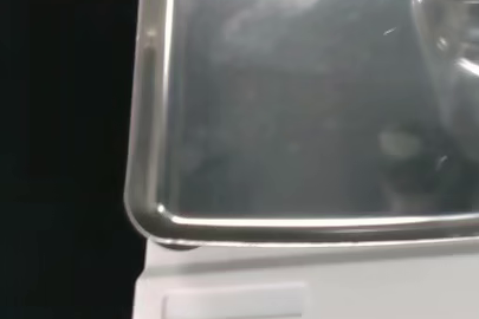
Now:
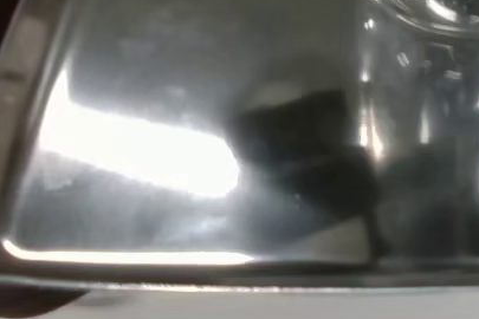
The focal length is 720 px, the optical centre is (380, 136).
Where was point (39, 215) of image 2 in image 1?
[184, 191]
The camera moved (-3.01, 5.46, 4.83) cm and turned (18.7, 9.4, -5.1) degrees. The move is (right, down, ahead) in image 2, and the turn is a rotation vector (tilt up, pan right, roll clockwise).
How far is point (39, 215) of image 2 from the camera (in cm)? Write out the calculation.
Same point in image 1: (184, 191)
Lens distortion: small
Corrected for the turn = (184, 191) rotated by (-18.7, -9.4, 5.1) degrees = (10, 428)
Parallax in y = 428 - 215 = 213 px
Pixels from centre = 428 - 136 = 292 px
Depth = (focal length * move down - pixels from centre * move ahead) / parallax = (720 * 5.46 - 292 * 4.83) / 213 = (3931.2 - 1410.36) / 213 = 2520.84 / 213 = 11.8 cm
